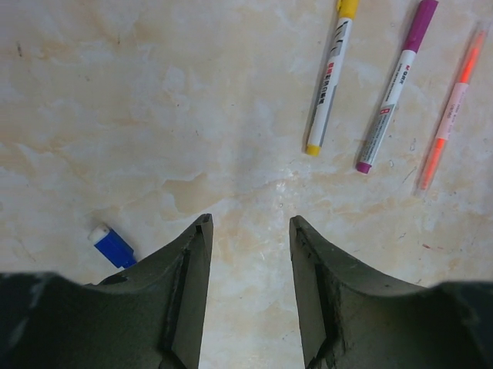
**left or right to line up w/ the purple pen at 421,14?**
Right

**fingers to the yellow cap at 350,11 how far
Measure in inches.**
6.7 inches

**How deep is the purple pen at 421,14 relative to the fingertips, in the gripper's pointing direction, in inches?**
6.4 inches

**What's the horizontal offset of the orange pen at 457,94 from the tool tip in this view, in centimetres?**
Right 17.0 centimetres

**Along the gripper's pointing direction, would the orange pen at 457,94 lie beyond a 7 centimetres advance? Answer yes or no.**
Yes

